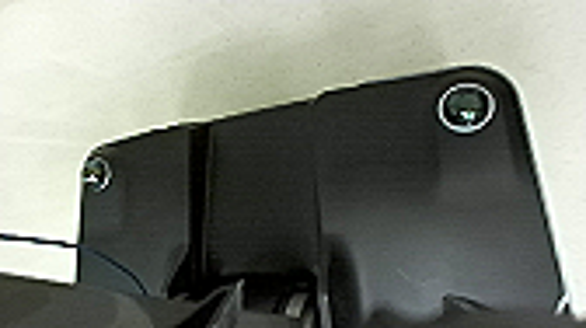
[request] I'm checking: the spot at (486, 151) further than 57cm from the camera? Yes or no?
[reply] No.
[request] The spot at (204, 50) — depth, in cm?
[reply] Approximately 79.7cm.
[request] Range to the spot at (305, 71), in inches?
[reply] Approximately 28.0in.
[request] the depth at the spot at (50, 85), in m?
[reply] Approximately 0.975m.
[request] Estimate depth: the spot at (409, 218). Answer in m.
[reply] Approximately 0.350m.
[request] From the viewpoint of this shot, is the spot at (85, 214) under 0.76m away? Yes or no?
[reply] Yes.
